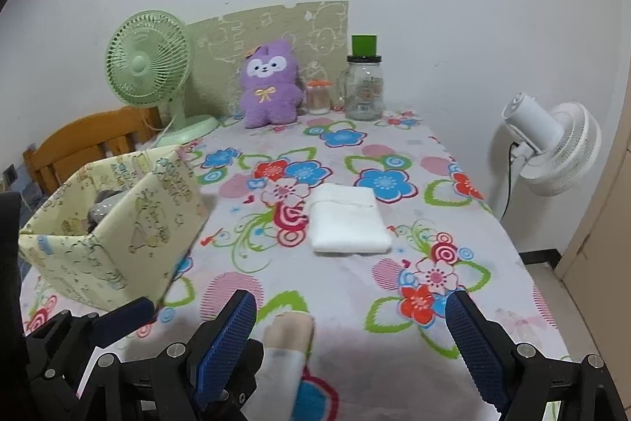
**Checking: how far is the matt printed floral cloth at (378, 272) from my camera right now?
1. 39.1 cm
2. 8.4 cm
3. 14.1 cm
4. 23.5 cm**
4

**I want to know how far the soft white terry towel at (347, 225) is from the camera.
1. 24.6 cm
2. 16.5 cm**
1

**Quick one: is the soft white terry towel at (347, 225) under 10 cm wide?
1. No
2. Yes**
2

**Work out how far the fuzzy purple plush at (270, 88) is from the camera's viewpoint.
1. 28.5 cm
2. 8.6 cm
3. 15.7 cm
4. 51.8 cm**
4

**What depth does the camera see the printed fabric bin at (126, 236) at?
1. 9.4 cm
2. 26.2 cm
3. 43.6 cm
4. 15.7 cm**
4

